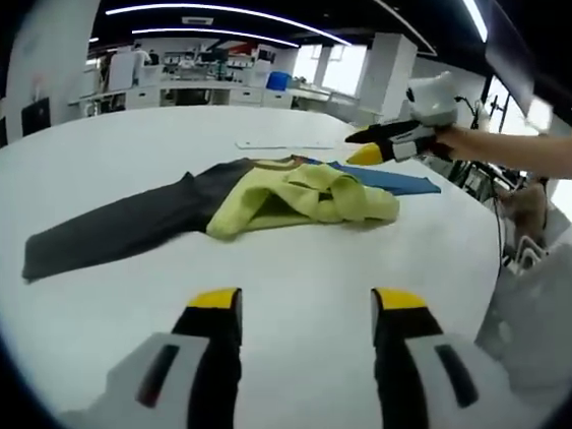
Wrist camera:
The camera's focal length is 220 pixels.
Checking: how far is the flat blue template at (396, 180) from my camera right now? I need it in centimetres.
51.9 cm.
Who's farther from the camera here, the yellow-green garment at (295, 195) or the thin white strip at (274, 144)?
The thin white strip.
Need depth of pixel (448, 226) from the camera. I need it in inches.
14.7 in.
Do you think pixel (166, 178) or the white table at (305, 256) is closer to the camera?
The white table at (305, 256).
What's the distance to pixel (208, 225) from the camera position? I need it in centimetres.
25.7 cm.
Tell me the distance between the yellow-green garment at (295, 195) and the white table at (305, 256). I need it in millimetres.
93 mm.
